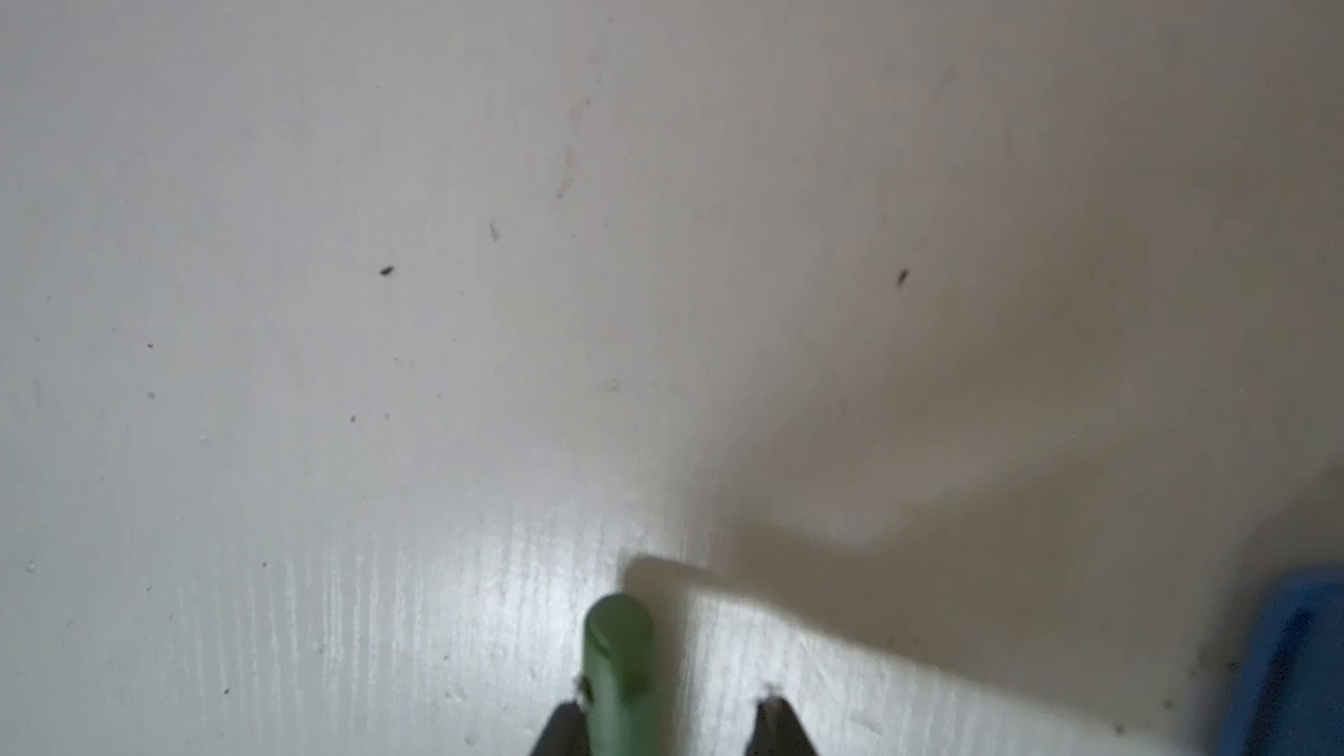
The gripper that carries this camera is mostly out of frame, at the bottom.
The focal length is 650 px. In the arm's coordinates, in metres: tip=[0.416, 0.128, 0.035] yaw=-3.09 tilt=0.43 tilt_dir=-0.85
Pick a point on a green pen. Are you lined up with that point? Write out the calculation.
Green pen: at (620, 677)
Where the gripper would land: (700, 648)
Error right in the picture: about -0.013 m
Error up in the picture: about -0.004 m
Picture right, in the arm's axes = (cos(yaw), sin(yaw)) = (cos(-3.09), sin(-3.09)) = (-0.999, -0.052)
Picture up, in the arm's axes = (-sin(yaw), cos(yaw)) = (0.052, -0.999)
Move = error right * picture right + error up * picture up = -0.013 * (-0.999, -0.052) + (-0.004) * (0.052, -0.999) = (0.013, 0.005) m
Goal = tip + move = (0.416, 0.128) + (0.013, 0.005) = (0.429, 0.133) m
Distance to move = sqrt(0.013^2 + 0.005^2) = 0.014 m
Lined up (within 0.02 m)? 0.014 < 0.02, so yes
